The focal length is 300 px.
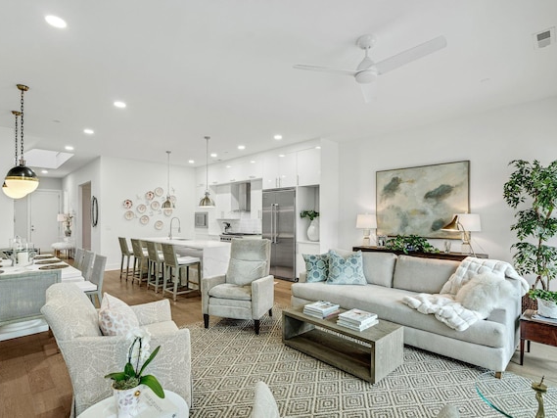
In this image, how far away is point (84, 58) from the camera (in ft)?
9.23

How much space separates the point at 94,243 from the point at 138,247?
2.86 metres

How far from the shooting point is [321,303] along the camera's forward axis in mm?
3109

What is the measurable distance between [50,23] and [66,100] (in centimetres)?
181

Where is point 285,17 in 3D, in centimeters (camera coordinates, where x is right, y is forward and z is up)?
(5, 230, 146)

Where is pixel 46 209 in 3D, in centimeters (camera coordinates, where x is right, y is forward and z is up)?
(-887, 1121, 0)

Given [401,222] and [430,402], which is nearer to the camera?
[430,402]

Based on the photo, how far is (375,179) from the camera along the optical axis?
582 cm

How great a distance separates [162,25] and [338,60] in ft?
5.29

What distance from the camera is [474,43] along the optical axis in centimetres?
275

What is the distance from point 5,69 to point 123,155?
439 cm

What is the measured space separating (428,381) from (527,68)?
3.26 m

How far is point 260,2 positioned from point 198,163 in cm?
677

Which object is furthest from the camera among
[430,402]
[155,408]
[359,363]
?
[359,363]

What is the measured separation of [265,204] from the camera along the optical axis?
22.7ft

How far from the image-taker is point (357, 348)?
2.93 m

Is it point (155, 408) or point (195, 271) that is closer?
point (155, 408)

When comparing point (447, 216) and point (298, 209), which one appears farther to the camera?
point (298, 209)

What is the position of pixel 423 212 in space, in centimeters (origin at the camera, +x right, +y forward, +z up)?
(242, 517, -7)

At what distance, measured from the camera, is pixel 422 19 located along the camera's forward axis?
7.80ft

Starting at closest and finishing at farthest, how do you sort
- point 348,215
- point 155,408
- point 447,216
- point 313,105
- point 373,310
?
1. point 155,408
2. point 373,310
3. point 313,105
4. point 447,216
5. point 348,215

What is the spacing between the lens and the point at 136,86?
11.3ft

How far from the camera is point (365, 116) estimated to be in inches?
184
